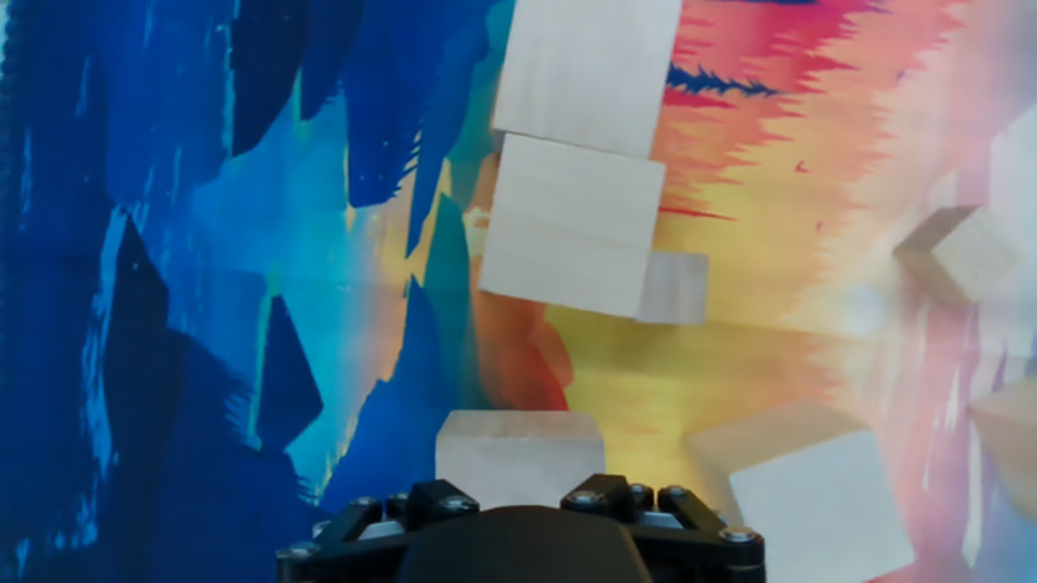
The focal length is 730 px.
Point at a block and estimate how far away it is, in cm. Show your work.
Position in the image: (516, 455)
Endpoints: (436, 459), (603, 459)
Apparent span = 603 − 436 = 167 px
Actual span ≈ 5.5 cm
Distance from the camera = focal length × actual span / apparent span = 730 × 5.5 / 167 = 24.0 cm
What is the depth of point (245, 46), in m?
0.316
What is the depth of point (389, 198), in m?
0.323
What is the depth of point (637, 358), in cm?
33.4
